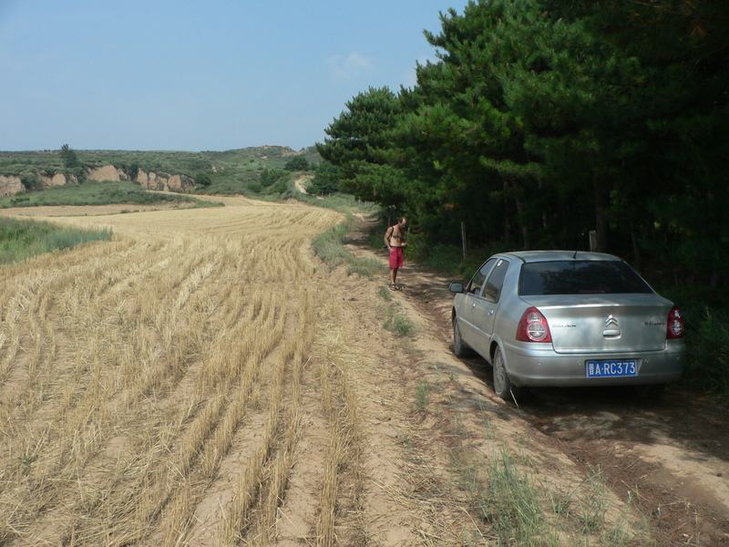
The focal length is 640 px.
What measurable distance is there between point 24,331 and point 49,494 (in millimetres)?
6088

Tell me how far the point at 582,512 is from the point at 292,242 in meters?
25.6

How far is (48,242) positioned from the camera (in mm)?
21344

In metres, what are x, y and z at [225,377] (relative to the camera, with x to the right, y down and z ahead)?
(-1.58, 1.18, 7.26)

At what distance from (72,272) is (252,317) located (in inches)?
255

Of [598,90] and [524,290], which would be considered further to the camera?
[598,90]

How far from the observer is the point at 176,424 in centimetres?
570

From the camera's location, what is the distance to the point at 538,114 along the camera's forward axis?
9.83m

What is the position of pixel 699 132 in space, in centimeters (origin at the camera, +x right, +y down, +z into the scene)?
(400, -168, 766)

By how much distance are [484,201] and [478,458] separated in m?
13.7

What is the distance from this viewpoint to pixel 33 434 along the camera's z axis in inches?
214

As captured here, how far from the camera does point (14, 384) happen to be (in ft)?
23.0

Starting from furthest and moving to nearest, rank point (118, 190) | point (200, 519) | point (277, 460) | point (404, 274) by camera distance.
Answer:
1. point (118, 190)
2. point (404, 274)
3. point (277, 460)
4. point (200, 519)

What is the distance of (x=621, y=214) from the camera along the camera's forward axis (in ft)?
33.3

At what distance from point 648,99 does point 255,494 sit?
7.12m

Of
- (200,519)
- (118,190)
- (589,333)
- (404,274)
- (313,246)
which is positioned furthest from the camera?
(118,190)

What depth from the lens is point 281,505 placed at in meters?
4.23

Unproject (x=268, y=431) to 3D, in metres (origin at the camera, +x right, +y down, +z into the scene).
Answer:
(-0.81, 1.33, 5.39)

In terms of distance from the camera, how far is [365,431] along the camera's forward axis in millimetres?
5613

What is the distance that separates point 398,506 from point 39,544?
219cm

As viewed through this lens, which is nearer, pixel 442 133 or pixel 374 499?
pixel 374 499

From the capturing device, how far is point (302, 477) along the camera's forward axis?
4668mm

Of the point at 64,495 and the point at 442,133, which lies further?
the point at 442,133
